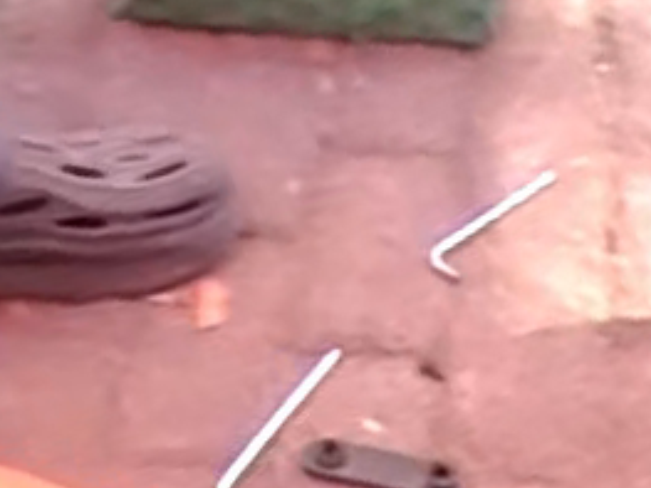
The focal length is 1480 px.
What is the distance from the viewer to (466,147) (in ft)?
3.568

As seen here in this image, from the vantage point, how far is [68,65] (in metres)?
1.213

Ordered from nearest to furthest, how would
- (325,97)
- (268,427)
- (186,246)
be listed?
(268,427) → (186,246) → (325,97)

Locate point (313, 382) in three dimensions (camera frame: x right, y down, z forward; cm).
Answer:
(-0.7, 8.5, 92.8)

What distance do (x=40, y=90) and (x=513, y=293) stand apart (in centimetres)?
44.1

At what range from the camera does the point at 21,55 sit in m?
1.228

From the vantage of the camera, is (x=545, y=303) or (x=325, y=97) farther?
(x=325, y=97)

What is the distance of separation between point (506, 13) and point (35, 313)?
462 mm

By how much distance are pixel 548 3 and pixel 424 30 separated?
14.2 centimetres

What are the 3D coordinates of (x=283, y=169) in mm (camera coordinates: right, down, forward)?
(-31, -55, 1105)

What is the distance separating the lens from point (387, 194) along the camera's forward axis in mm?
1073

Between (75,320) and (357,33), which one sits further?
(357,33)

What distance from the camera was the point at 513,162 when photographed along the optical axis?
108.1cm

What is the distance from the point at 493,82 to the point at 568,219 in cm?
17.4

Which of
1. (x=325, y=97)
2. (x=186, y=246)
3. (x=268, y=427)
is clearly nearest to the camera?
(x=268, y=427)

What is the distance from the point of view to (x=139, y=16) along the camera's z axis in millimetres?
1231

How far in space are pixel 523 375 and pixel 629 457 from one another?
86 mm

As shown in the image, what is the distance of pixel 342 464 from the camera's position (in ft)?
2.870

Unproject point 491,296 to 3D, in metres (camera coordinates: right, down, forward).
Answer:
(0.108, 0.034, 0.968)

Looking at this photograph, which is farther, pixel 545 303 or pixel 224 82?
pixel 224 82

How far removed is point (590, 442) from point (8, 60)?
60.0 cm

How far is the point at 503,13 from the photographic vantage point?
1200 millimetres

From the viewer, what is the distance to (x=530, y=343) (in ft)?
3.094
